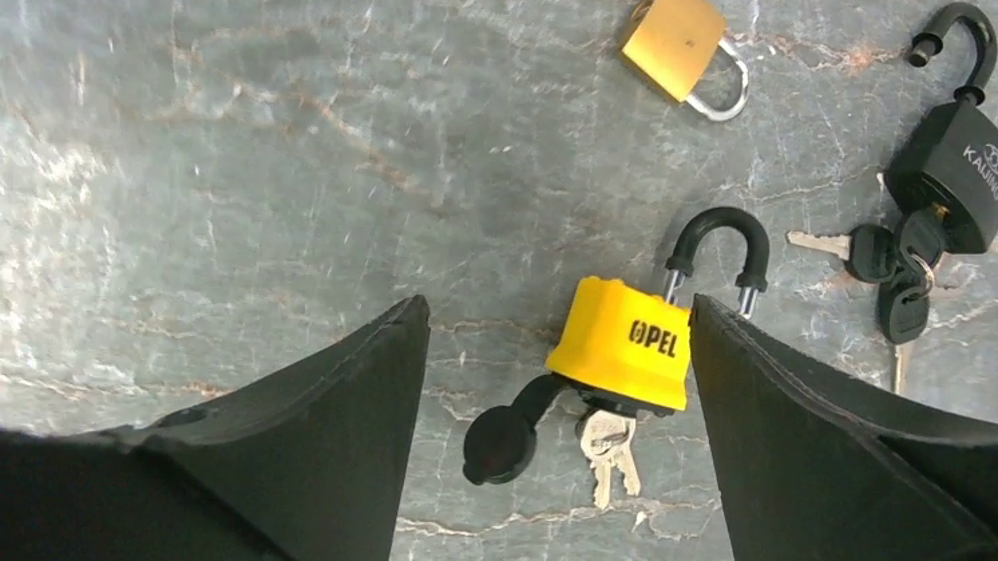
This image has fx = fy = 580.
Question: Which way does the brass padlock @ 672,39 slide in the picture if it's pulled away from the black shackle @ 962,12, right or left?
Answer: left

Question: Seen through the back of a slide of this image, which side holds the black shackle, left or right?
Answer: left

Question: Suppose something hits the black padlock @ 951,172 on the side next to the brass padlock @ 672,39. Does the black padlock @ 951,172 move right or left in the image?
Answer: right

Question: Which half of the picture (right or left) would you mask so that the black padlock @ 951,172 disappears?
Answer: right

